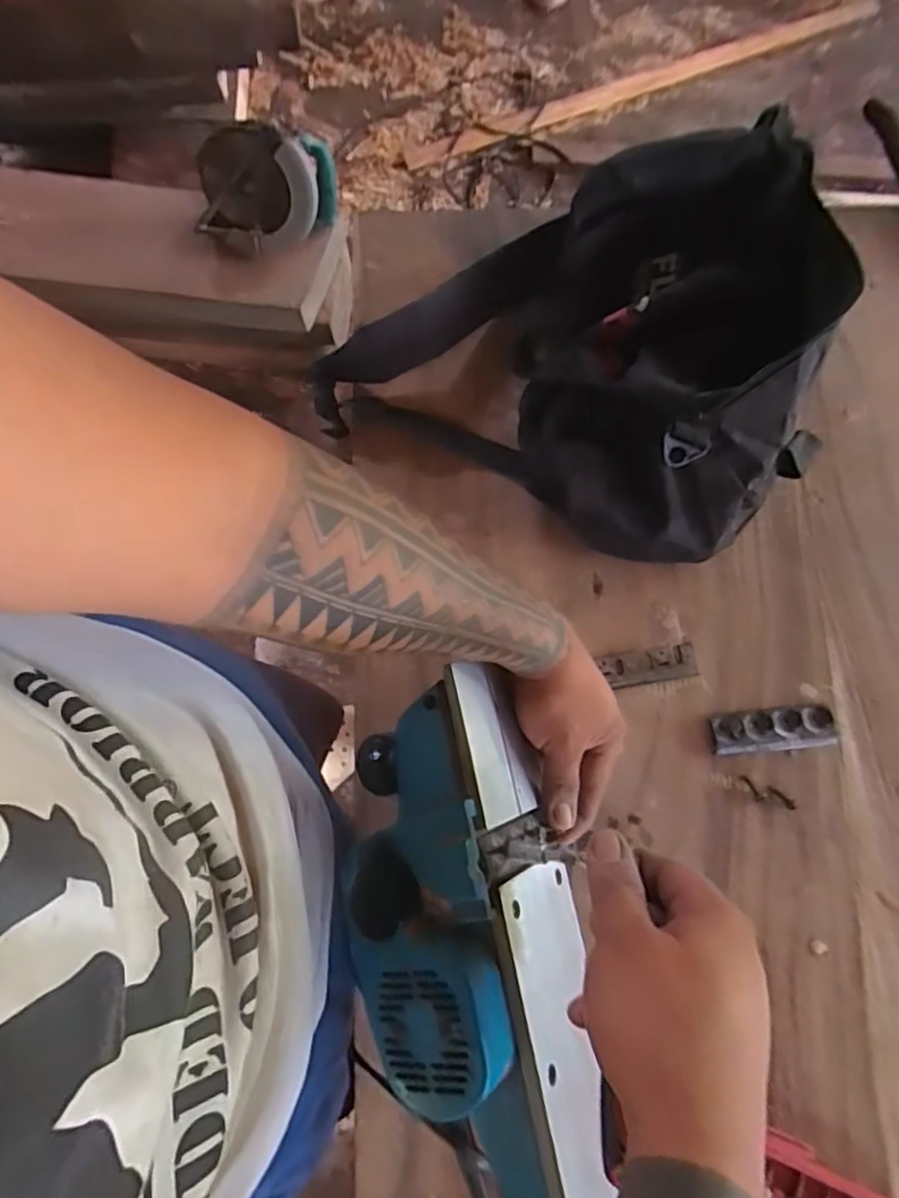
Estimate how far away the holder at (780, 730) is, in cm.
54.6
